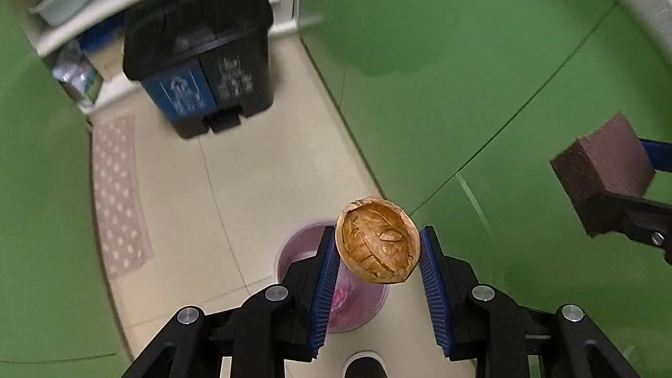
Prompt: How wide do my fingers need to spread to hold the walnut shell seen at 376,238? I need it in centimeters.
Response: 3 cm.

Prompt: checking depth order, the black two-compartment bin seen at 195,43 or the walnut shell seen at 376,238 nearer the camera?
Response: The walnut shell.

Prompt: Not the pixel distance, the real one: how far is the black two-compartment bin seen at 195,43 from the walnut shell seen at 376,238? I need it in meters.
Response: 0.67 m.

